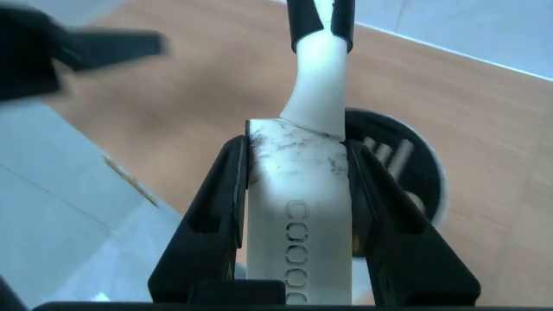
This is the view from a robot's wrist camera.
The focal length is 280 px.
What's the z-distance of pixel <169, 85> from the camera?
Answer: About 66.7 cm.
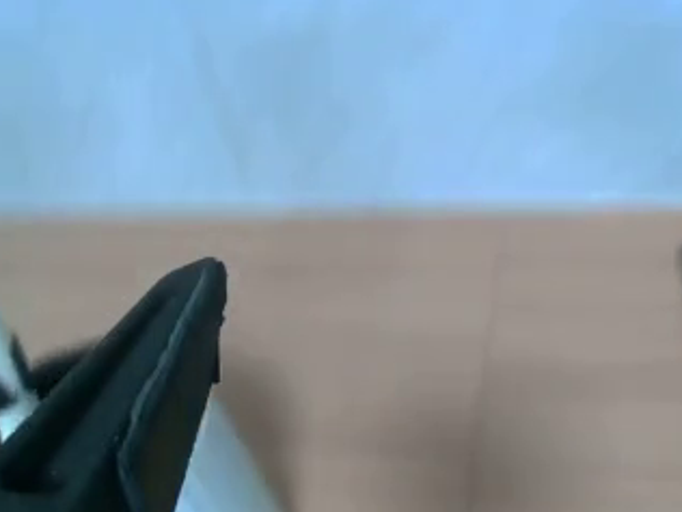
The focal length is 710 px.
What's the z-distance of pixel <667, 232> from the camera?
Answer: About 73.3 cm.
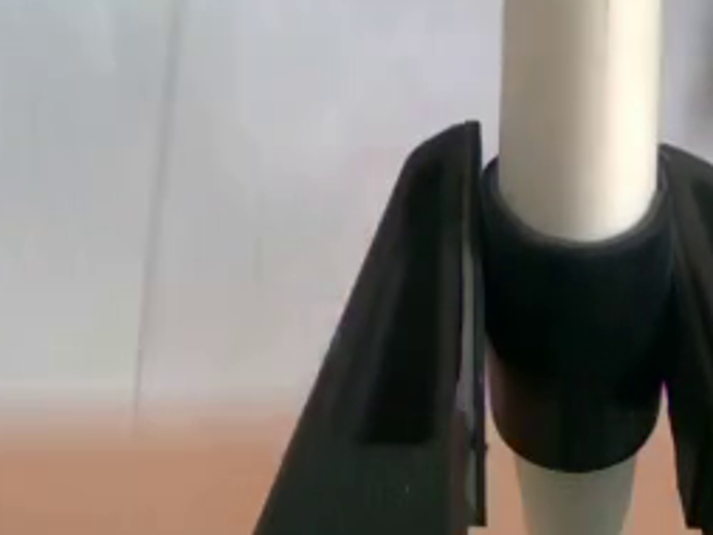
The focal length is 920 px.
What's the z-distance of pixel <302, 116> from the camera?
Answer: About 68.8 cm.
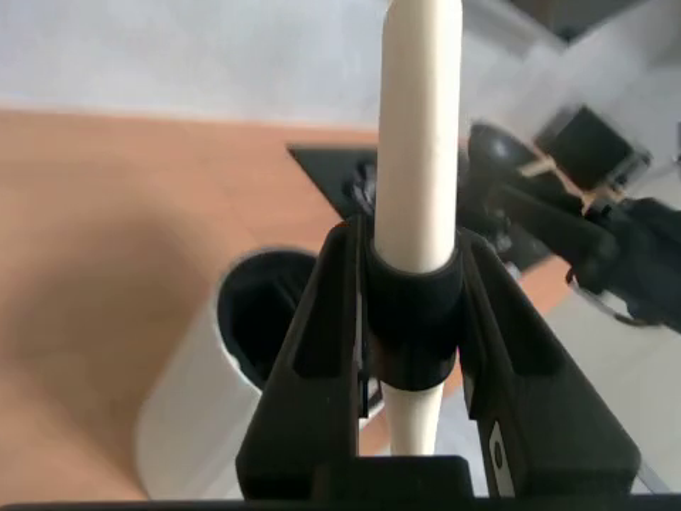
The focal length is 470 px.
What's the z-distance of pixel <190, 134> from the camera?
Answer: About 76.4 cm.
